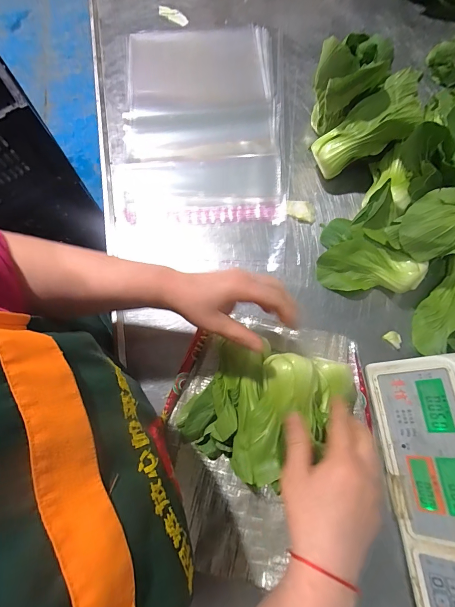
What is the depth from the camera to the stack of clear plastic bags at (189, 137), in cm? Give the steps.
Edges: (203, 29), (203, 224)
Actual size across the line of sight ≈ 32.7 cm
Size in pixels = 224 − 29 = 195 px
Focal length ≈ 320 px
Distance from the camera = focal length × actual size / size in pixels = 320 × 32.7 / 195 = 53.7 cm
